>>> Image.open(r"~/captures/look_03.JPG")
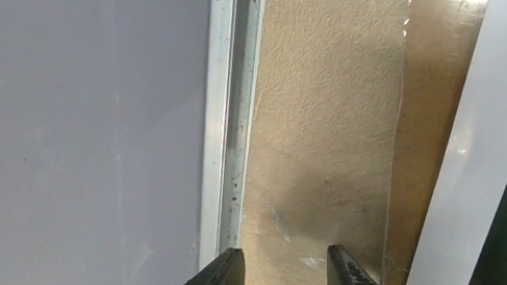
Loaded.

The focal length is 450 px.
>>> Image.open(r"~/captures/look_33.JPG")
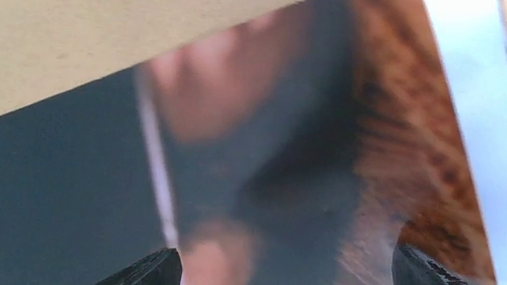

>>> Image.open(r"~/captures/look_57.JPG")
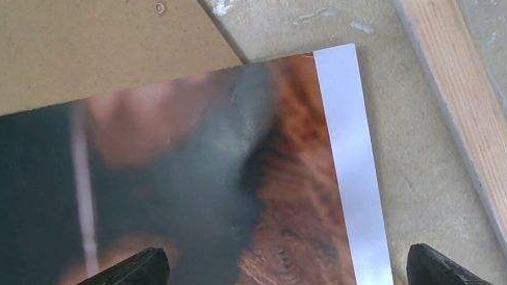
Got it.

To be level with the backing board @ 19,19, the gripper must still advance 4 inches.
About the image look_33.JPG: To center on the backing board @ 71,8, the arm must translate left.
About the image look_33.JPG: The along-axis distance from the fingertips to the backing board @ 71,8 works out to 3 inches.
